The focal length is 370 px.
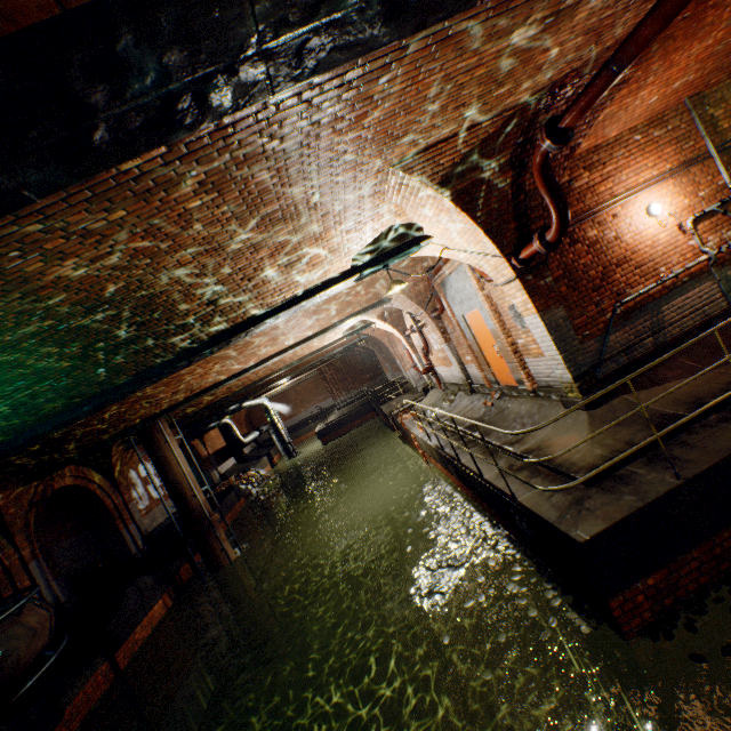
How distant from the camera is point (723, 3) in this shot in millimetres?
4586

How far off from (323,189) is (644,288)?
20.0 feet

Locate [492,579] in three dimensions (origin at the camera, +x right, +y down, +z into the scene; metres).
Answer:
(3.74, 6.29, 10.73)

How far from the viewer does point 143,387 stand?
21.1ft

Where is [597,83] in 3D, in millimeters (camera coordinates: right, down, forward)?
(2267, -2746, 3564)

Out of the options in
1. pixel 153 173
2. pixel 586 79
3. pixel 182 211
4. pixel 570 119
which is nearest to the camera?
pixel 153 173

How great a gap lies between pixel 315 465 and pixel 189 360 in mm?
33915

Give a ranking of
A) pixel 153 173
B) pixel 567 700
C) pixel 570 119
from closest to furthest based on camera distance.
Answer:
pixel 153 173, pixel 570 119, pixel 567 700

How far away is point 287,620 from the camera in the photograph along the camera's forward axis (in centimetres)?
1510

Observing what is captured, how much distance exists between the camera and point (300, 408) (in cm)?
4066

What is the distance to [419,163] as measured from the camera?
4.47 metres

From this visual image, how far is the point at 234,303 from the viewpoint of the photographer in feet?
18.2

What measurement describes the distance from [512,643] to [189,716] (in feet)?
30.9

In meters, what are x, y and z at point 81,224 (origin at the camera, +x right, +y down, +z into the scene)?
(-1.96, -0.97, 2.52)

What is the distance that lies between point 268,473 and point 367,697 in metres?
20.0

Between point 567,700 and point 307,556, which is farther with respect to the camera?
point 307,556

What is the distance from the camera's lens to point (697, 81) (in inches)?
253

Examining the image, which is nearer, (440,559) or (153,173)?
(153,173)

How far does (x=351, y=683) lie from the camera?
10.7m

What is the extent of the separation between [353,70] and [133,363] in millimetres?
5229

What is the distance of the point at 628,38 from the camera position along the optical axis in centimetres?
315

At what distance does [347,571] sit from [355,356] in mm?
17695

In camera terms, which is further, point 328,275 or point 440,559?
point 440,559
